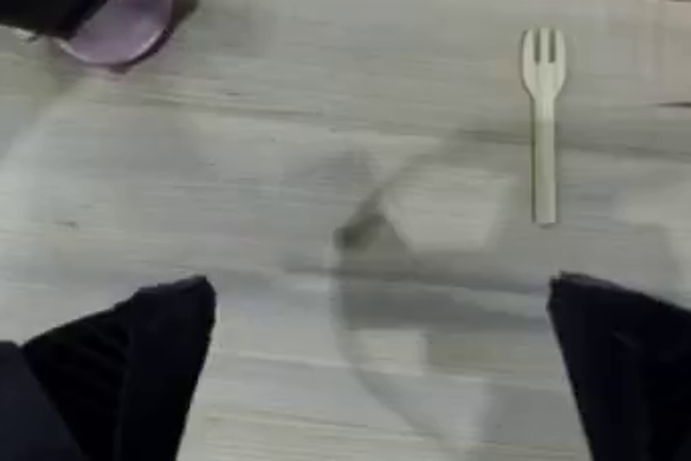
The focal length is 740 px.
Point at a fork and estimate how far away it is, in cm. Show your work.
Location: (542, 114)
Opposite edges: (543, 29), (543, 225)
Size in the image = 225 - 29 = 196 px
Actual size ≈ 11.4 cm
Depth = focal length · actual size / size in the image = 740 · 11.4 / 196 = 43.0 cm
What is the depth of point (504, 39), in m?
0.431
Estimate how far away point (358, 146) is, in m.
0.441
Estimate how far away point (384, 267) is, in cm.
44.7
